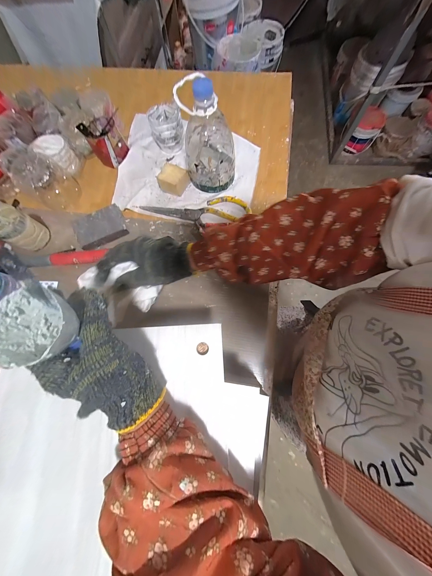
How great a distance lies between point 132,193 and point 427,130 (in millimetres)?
1959

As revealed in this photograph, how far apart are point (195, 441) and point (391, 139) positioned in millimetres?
2046

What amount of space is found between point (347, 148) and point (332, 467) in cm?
184.1

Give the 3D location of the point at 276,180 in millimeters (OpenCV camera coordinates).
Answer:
(136, -243, 438)

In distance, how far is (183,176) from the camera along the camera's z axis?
1.342 ft

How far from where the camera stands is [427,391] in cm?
13.4

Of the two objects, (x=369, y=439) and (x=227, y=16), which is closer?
(x=369, y=439)

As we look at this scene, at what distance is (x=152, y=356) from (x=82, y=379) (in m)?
0.08

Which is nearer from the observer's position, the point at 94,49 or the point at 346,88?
the point at 94,49

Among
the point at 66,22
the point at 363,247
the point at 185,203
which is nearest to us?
the point at 363,247

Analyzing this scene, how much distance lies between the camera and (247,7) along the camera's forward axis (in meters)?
1.26

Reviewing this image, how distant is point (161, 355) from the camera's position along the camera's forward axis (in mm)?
229

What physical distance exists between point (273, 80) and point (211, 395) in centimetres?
75.8

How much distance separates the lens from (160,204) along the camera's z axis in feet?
1.42

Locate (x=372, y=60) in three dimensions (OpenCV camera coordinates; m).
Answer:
(0.941, -1.375, 1.170)

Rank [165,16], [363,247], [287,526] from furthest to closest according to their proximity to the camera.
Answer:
[165,16]
[287,526]
[363,247]

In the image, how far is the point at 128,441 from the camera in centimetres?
15.9

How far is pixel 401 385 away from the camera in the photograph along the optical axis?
5.53 inches

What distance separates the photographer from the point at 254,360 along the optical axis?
340 mm

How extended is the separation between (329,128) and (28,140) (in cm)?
198.5

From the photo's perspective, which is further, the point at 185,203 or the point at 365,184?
the point at 365,184

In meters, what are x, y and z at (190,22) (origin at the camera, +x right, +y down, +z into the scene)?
(-0.126, -1.305, 0.945)

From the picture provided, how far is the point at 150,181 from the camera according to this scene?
439 millimetres
